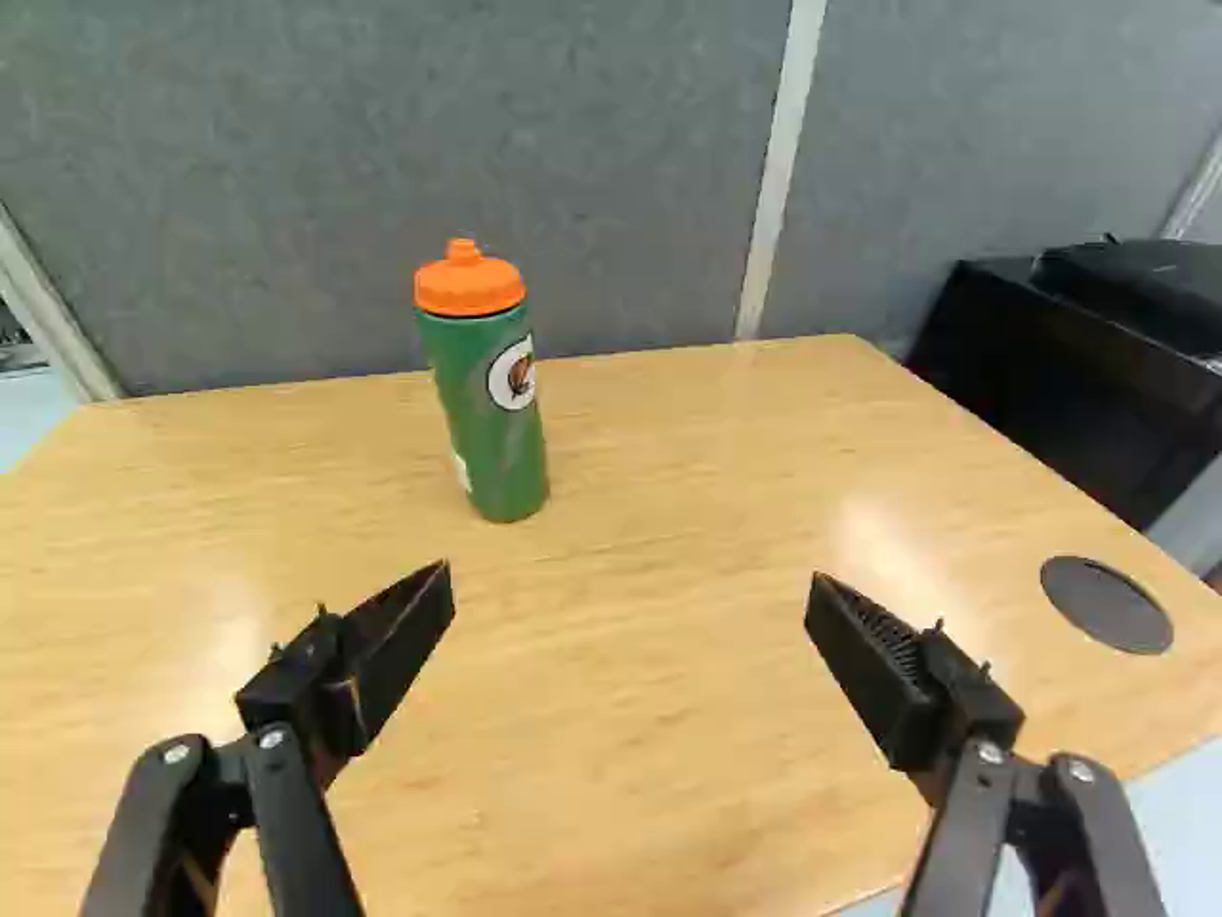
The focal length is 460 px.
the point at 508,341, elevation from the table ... 0.16 metres.
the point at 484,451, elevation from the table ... 0.08 metres.
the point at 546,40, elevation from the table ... 0.33 metres.
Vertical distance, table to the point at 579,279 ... 0.10 metres.
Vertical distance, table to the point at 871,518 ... 0.00 metres.
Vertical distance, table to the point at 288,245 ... 0.15 metres.
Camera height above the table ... 0.29 metres.
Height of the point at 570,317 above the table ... 0.05 metres.
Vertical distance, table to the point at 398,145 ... 0.24 metres.
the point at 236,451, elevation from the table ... 0.00 metres.
